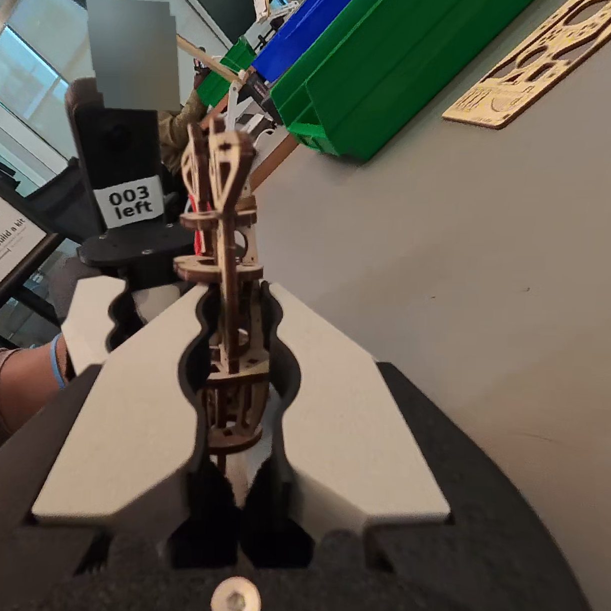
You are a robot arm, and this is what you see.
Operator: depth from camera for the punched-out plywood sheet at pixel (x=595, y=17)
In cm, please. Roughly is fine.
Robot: It's 32cm away.
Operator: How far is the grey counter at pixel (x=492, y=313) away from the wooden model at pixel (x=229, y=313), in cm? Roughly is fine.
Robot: They're about 14cm apart.
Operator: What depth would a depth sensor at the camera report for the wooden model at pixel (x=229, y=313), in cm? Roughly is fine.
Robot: Its depth is about 12cm.
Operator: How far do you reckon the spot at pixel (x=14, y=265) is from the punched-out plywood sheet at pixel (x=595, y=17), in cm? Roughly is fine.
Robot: About 69cm apart.
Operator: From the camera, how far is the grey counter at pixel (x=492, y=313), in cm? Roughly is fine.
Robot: Roughly 21cm from the viewpoint.
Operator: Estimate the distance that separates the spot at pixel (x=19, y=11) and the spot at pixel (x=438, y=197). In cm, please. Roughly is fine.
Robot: Just about 575cm.
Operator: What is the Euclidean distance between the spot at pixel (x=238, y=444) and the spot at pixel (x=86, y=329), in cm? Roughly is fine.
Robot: It's about 8cm.
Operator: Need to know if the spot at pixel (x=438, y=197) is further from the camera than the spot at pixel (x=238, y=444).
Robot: Yes.
